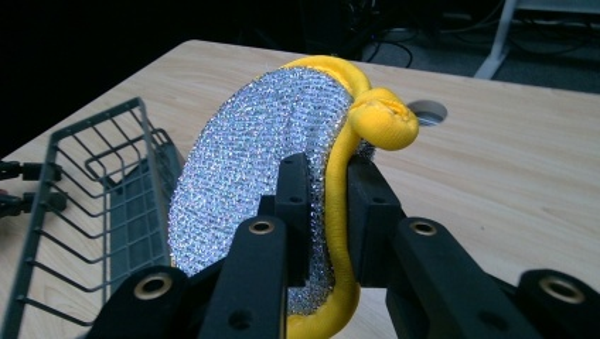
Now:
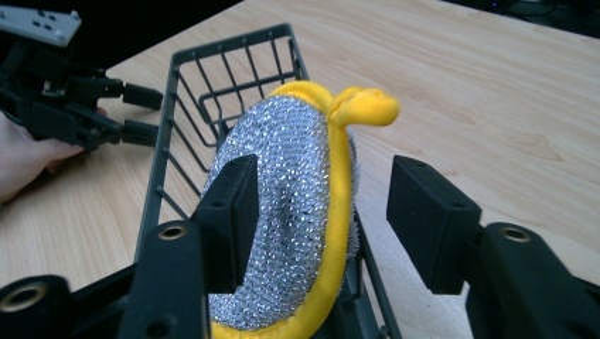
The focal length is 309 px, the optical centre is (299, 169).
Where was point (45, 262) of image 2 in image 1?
out of view
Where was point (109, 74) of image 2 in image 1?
[9, 158]
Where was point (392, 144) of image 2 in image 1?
hidden
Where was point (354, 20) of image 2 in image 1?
[222, 77]
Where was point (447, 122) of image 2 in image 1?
hidden
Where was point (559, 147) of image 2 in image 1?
hidden
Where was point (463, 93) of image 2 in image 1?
hidden
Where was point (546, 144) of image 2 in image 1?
hidden
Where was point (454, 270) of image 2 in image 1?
on the gripper
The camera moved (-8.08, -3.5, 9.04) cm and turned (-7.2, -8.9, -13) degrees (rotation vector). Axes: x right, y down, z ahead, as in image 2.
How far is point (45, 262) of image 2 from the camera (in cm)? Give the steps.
In image 1: out of view, so can't triangulate
Depth ≈ 25.5 cm
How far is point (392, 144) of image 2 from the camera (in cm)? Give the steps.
In image 1: hidden, so can't triangulate
Depth ≈ 26.9 cm
